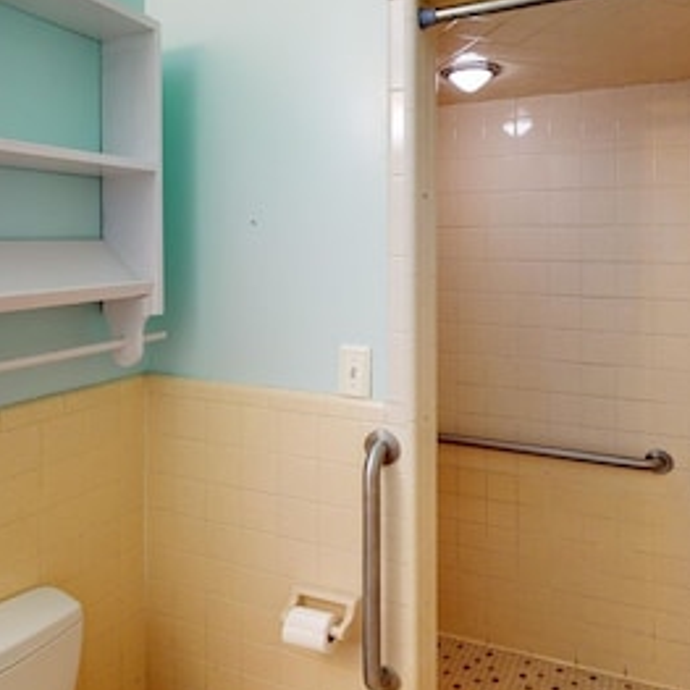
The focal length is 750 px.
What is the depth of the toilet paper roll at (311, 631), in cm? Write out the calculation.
Opposite edges: (281, 628), (333, 628)
True size: about 10.6 cm
Size in the image = 333 - 281 = 52 px
Distance from the camera = focal length * true size / size in the image = 750 * 10.6 / 52 = 152.9 cm
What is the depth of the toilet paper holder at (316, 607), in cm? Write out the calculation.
Opposite edges: (281, 616), (357, 616)
True size: about 16.0 cm
Size in the image = 357 - 281 = 76 px
Distance from the camera = focal length * true size / size in the image = 750 * 16.0 / 76 = 157.9 cm
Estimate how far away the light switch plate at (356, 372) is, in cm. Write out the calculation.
Opposite edges: (356, 344), (355, 397)
True size: about 10.9 cm
Size in the image = sqrt((356 - 355)^2 + (397 - 344)^2) = 53 px
Distance from the camera = focal length * true size / size in the image = 750 * 10.9 / 53 = 154.2 cm
